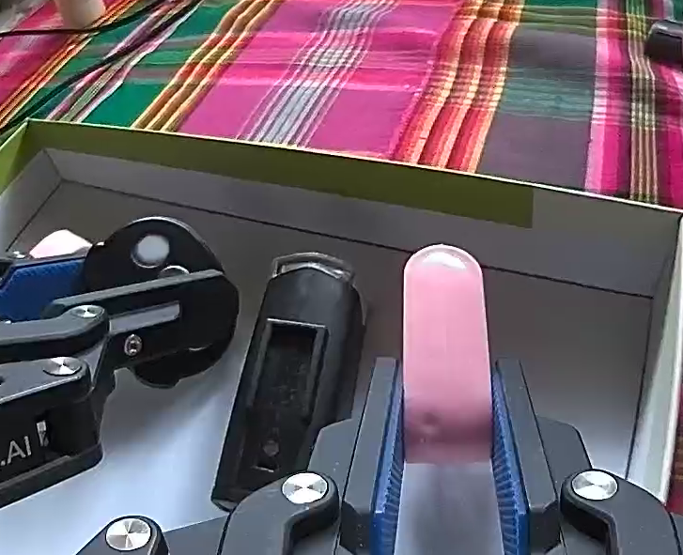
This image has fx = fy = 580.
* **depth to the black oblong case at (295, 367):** 13.1 centimeters
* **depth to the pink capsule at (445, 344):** 11.7 centimeters
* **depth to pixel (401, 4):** 26.8 centimeters
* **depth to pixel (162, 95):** 26.1 centimeters
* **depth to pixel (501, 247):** 15.0 centimeters
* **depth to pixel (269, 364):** 13.3 centimeters
